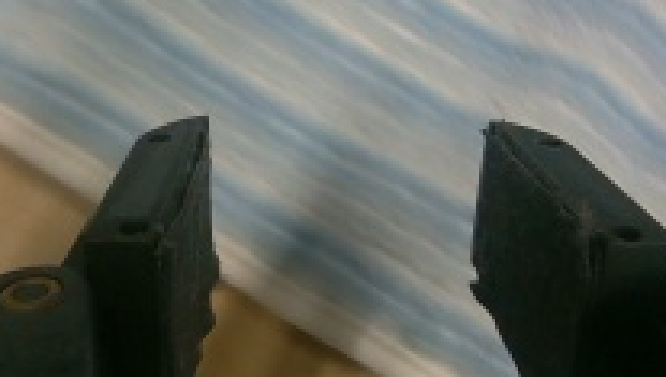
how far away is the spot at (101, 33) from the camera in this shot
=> 5.5 in.
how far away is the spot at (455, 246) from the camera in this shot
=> 5.8 in.
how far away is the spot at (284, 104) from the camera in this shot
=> 5.7 in.
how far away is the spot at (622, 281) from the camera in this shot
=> 2.9 in.
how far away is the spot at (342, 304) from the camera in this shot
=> 5.6 in.
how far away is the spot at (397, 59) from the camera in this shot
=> 5.9 in.
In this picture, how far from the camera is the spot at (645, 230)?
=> 3.0 in.
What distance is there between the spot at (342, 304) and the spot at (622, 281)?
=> 2.9 in.
